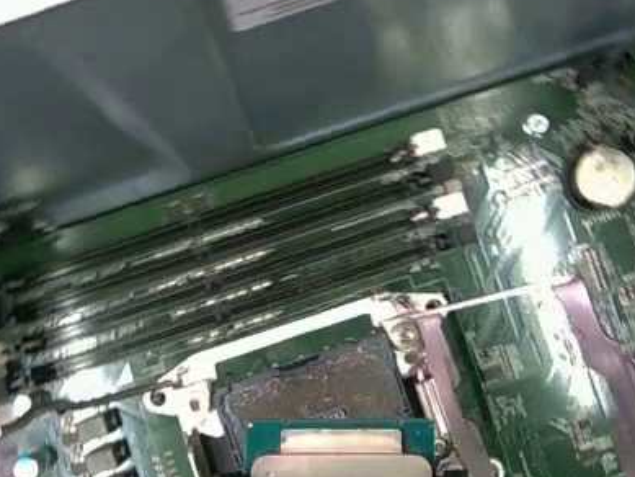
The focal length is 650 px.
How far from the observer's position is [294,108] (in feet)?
0.582

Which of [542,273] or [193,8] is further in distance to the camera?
[542,273]

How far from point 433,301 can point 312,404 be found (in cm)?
5.2

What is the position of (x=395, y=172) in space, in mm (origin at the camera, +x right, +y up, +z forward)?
(26, 22, 213)

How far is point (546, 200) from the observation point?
21.7 cm

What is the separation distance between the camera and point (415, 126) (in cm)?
21.7

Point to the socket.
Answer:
[302,391]

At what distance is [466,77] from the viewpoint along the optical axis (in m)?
0.205

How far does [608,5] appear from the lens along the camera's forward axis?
0.180 meters

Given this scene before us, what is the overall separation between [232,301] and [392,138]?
75 mm

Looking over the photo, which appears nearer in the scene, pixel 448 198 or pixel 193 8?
pixel 193 8

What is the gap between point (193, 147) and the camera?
182 mm

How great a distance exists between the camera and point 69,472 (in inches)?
8.20

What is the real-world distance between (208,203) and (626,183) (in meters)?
0.137

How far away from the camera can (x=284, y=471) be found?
0.151 metres

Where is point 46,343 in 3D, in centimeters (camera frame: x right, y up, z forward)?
(-8.9, -3.5, 20.9)

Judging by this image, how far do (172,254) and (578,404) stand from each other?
0.142 meters

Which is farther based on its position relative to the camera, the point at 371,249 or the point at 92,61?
the point at 371,249
